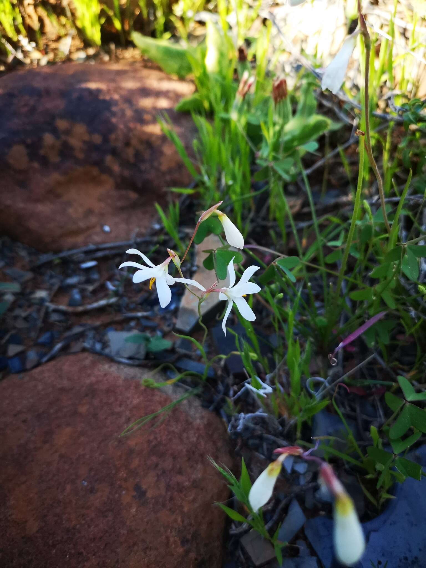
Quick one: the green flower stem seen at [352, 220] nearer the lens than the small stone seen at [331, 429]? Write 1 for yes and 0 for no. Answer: 1
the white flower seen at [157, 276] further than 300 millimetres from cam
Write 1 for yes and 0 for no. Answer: 0
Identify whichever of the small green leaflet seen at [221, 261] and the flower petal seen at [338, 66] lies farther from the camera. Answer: small green leaflet
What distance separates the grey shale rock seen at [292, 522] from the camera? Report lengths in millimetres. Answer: 185
